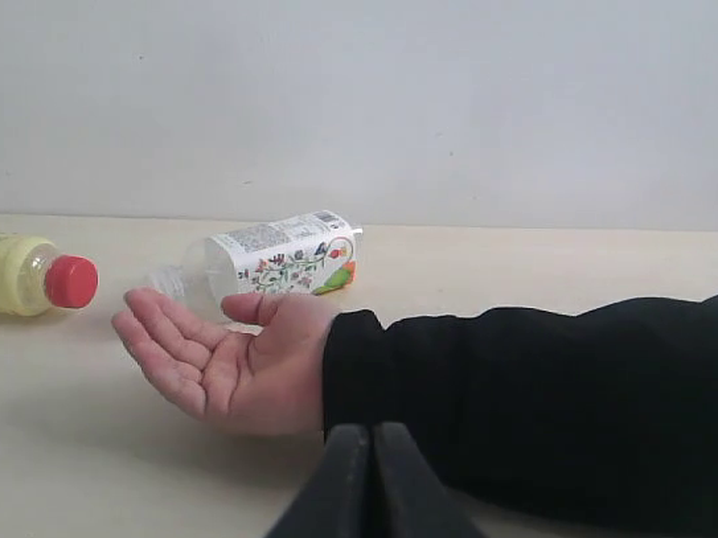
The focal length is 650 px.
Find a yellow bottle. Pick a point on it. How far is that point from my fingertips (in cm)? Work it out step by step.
Where the fingertips would meet: pixel (370, 472), depth ≈ 12.0 cm
Yellow bottle: pixel (0, 272), depth ≈ 47.1 cm
Ahead = object depth − fingertip depth = 47.1 − 12.0 = 35.1 cm
Right of the fingertips ≈ -26.0 cm
Down from the fingertips ≈ -4.6 cm
Distance = √(ahead² + right² + down²) = √(35.1² + (-26.0)² + (-4.6)²) = 43.9 cm
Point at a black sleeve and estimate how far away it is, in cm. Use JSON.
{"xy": [562, 397], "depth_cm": 28.8}
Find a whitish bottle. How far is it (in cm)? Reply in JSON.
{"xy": [271, 259], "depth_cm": 49.0}
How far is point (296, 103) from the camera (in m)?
0.633
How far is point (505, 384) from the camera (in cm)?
29.5
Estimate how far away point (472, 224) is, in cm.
69.7
